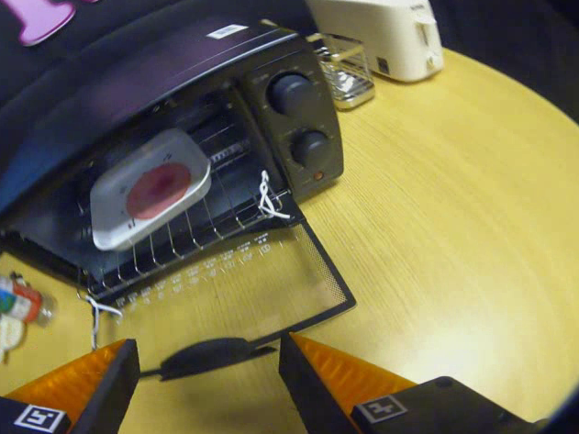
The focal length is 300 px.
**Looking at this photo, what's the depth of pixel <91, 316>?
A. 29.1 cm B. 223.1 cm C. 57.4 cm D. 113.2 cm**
A

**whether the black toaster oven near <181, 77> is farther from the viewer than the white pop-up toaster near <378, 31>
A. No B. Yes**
A

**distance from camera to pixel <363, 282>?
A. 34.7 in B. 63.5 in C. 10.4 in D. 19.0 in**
C

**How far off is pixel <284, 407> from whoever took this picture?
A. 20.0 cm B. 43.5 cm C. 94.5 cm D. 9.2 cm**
A

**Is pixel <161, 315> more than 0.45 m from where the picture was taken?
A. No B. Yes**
A

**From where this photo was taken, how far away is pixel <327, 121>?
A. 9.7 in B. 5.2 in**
A

